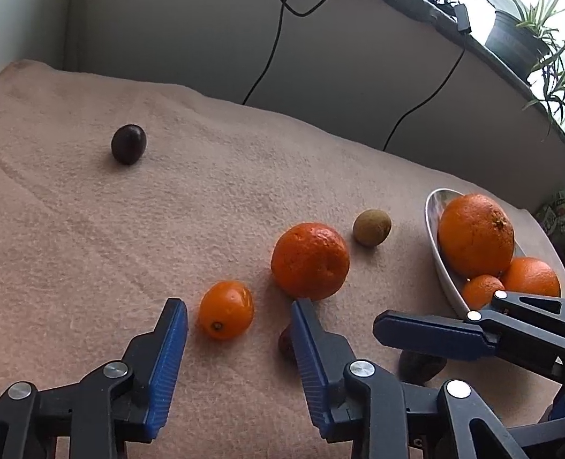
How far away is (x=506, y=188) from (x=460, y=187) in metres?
0.428

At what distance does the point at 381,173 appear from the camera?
31.4 centimetres

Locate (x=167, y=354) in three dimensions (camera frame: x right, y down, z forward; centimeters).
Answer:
(-3.2, 3.7, 8.6)

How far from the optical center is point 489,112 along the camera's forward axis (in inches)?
19.82

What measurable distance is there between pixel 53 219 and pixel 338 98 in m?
0.408

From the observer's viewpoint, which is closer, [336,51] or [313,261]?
[313,261]

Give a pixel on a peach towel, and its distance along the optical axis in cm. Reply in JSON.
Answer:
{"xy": [5, 268], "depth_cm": 10.9}

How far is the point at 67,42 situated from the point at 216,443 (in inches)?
18.48

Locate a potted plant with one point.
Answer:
[519,32]

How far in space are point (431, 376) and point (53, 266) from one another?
20.2 centimetres

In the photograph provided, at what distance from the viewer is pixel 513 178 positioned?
65.2cm

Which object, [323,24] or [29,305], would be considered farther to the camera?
[323,24]

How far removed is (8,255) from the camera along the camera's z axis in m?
0.114

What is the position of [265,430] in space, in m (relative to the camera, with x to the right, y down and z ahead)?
(-0.004, 0.083, 0.118)

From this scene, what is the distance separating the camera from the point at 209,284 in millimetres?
156

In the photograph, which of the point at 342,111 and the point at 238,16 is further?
the point at 342,111

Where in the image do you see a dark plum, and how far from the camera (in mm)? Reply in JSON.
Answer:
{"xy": [128, 144], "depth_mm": 178}

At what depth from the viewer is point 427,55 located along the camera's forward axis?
0.412 metres

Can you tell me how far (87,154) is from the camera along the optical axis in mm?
175

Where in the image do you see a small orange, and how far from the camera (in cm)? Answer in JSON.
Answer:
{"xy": [227, 309], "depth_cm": 13.2}

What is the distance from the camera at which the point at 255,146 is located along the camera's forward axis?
0.824 feet
